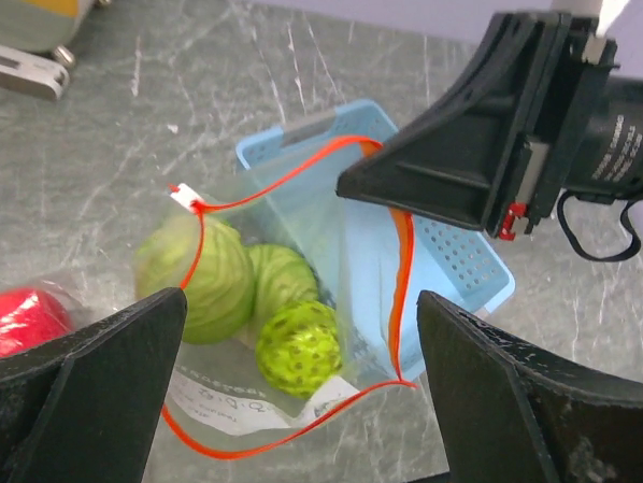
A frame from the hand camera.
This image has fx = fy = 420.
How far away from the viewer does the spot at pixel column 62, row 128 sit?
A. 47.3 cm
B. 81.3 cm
A
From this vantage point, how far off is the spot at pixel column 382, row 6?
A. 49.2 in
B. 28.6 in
B
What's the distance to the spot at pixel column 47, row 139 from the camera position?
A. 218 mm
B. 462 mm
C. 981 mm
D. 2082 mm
B
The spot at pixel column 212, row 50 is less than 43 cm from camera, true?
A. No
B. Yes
A
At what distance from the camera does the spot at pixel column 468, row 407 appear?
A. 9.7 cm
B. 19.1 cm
A
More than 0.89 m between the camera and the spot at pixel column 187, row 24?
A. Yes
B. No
B
